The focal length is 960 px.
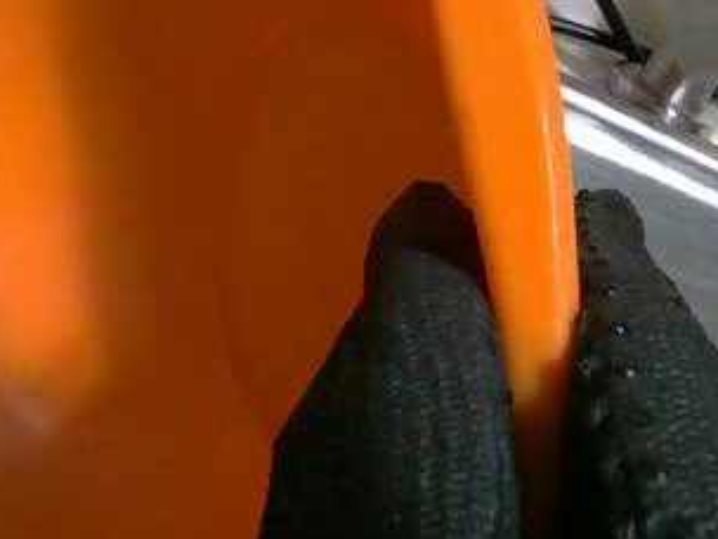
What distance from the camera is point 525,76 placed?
7.0 cm

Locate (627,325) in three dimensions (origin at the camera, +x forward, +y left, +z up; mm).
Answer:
(67, -19, -4)

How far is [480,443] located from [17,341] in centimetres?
17.3

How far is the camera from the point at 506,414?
0.07m

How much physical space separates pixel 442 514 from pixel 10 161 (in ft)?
0.58

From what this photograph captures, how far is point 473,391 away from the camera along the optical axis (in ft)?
0.21

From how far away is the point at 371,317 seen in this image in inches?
2.74

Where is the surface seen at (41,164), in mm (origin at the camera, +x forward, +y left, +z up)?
(210, 69, 23)

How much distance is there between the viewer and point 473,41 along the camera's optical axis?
71 millimetres

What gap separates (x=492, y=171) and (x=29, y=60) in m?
0.16

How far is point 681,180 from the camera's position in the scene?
34.3 centimetres

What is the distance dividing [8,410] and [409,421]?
0.563 ft

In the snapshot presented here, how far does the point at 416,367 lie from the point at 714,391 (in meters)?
0.02

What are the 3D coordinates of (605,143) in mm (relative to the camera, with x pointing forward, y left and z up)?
(341, -92, 47)

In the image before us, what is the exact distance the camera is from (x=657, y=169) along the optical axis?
0.34 meters

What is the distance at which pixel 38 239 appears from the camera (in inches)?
8.38

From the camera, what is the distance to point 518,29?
7.0 cm
